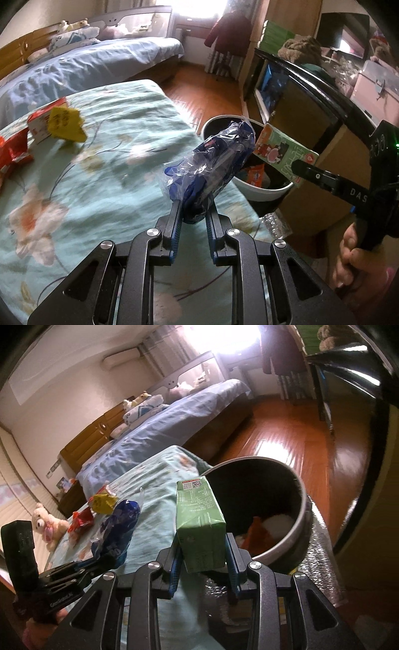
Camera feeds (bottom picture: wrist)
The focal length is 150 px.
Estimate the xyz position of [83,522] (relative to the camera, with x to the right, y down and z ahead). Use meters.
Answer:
(-0.343, 0.073, 0.341)

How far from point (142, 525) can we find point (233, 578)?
0.197 meters

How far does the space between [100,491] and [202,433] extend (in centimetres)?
83.7

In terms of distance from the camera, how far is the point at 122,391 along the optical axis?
7.181ft

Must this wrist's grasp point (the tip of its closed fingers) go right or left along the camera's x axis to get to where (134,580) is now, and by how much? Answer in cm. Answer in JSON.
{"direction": "left", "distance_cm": 3.6}

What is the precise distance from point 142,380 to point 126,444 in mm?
2929

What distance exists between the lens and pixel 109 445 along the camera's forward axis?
1.906 meters

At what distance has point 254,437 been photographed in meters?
1.241

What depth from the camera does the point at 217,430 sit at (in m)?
1.155

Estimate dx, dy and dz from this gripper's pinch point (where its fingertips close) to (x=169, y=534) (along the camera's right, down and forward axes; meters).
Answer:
(-0.047, 0.015, 0.078)

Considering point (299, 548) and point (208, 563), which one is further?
point (299, 548)

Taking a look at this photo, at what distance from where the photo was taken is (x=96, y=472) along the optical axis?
24.96 inches

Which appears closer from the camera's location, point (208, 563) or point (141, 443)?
point (208, 563)

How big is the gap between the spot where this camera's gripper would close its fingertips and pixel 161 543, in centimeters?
8.8

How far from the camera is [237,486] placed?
0.982 feet

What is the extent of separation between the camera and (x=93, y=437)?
77.58 inches

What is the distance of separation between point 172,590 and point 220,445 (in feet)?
4.192

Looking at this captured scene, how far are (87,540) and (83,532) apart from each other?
76 mm

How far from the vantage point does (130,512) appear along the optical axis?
15.5 cm

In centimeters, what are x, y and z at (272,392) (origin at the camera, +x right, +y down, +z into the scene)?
(109.4, -163.2, 180.6)

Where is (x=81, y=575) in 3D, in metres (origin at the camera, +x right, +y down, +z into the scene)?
(-0.132, 0.086, 0.112)

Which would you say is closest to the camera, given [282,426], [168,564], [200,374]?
[168,564]

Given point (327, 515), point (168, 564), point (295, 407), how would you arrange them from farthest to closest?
1. point (295, 407)
2. point (327, 515)
3. point (168, 564)

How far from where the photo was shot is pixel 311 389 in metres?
1.287

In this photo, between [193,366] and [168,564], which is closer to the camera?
[168,564]

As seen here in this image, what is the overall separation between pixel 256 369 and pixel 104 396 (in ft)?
8.781

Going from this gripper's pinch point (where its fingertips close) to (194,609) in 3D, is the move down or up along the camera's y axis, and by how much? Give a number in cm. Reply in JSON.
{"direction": "down", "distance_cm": 9.4}
